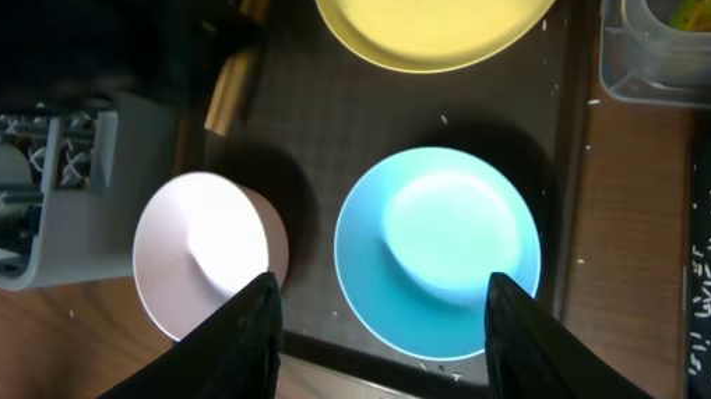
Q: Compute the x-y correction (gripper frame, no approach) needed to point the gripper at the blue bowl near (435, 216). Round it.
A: Right 4 centimetres / down 10 centimetres.
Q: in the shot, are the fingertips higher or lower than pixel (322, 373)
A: Higher.
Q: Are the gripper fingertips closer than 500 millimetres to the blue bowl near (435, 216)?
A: yes
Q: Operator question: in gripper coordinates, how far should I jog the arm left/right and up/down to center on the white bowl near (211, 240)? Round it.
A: Left 13 centimetres / down 15 centimetres.
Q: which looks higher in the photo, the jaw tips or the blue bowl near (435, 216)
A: The blue bowl near (435, 216).
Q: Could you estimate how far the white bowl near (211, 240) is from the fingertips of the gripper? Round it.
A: 30 centimetres.
